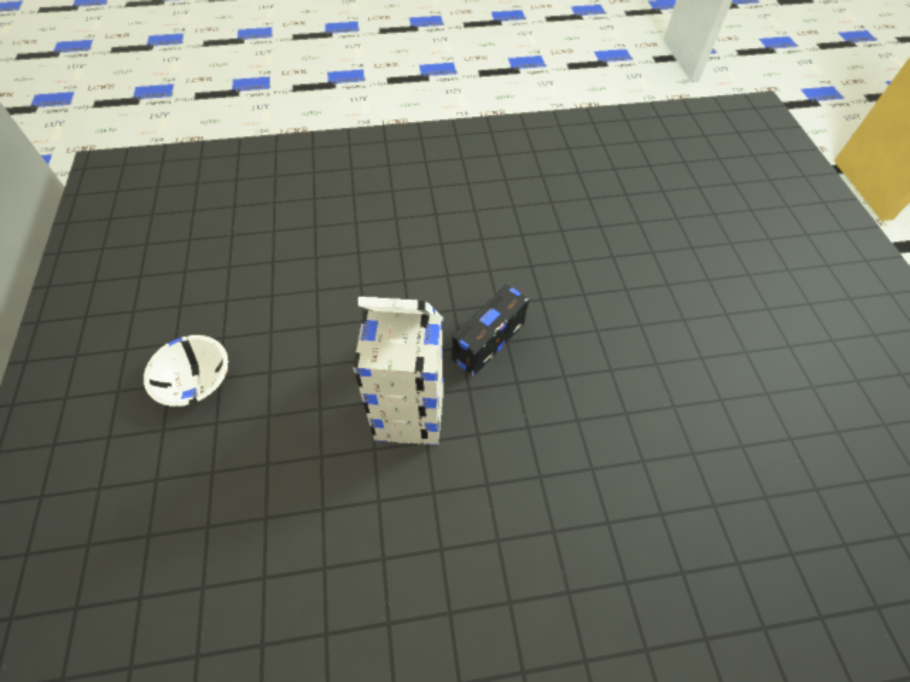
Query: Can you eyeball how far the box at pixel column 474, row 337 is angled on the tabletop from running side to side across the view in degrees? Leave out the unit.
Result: 49
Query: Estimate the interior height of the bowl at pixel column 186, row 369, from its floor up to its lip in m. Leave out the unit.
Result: 0.02
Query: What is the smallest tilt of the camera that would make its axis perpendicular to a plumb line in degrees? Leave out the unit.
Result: 57
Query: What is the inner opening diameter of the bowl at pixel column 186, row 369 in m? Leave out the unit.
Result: 0.08
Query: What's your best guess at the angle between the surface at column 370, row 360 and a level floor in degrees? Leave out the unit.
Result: 1
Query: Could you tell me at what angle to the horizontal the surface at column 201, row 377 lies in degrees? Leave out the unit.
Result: 0
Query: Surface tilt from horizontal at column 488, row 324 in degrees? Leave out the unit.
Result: 0
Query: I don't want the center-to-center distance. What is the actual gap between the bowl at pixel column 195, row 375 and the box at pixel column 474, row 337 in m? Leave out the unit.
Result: 0.24
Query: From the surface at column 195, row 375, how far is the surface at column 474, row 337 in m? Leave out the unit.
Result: 0.31
